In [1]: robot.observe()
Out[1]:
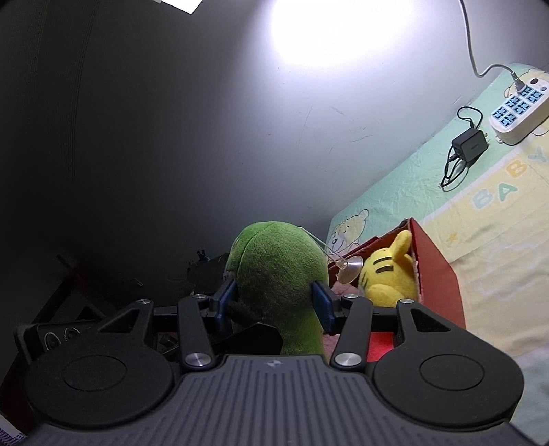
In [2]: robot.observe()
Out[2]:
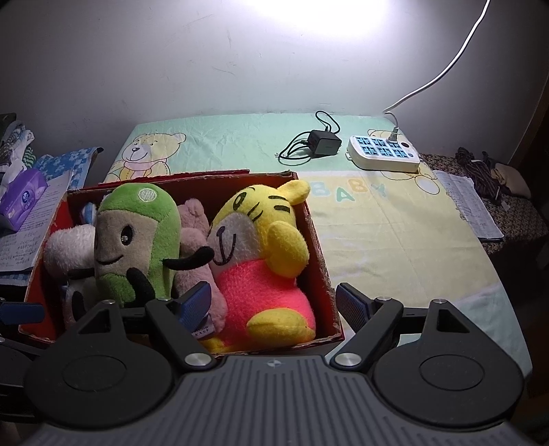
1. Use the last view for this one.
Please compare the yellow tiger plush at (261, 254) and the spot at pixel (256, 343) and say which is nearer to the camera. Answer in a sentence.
Checking the yellow tiger plush at (261, 254) against the spot at pixel (256, 343), the one with less depth is the spot at pixel (256, 343).
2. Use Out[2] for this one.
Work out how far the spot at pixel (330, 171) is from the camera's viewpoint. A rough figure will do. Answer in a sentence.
The estimated depth of the spot at pixel (330, 171) from the camera is 0.51 m.
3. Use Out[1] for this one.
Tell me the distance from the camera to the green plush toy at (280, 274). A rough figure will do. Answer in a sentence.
The green plush toy at (280, 274) lies at roughly 0.13 m from the camera.
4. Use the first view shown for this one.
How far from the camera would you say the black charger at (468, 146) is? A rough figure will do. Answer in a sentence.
The black charger at (468, 146) appears at a camera distance of 0.35 m.
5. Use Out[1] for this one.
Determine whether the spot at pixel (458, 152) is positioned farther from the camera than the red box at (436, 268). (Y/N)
Y
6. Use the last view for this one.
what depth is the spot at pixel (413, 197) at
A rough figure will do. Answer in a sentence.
The spot at pixel (413, 197) sits 0.48 m from the camera.
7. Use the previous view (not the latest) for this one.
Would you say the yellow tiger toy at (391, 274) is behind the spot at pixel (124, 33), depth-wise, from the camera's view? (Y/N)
N
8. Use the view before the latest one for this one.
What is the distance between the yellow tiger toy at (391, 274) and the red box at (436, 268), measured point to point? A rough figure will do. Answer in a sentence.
distance from the yellow tiger toy at (391, 274) to the red box at (436, 268) is roughly 0.07 m
